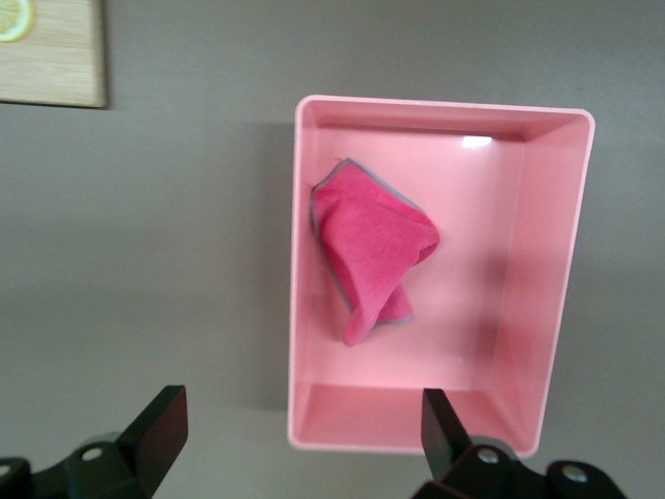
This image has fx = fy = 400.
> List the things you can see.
A pink bin, a pink cloth with grey edging, part of a wooden board with a lemon slice on it, and black gripper fingers.
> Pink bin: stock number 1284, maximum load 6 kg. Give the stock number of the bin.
The bin's stock number is 1284.
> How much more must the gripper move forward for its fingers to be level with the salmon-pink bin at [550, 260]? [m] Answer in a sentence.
The forward offset of the salmon-pink bin at [550, 260] from the gripper's fingertips along the tool axis is 0.212 m.
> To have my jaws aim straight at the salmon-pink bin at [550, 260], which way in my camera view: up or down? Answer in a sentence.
Aiming the end effector at the salmon-pink bin at [550, 260] requires, in the camera image, a move up.
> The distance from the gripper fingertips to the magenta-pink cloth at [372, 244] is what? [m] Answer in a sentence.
The magenta-pink cloth at [372, 244] lies roughly 0.246 m from the fingertips.
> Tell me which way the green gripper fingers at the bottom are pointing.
They're black, not green, and point upwards.
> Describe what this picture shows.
Seen from above, a crumpled cloth lies in a pink bin on a grey surface, with a wooden board in the top left corner and two black gripper fingers at the bottom.
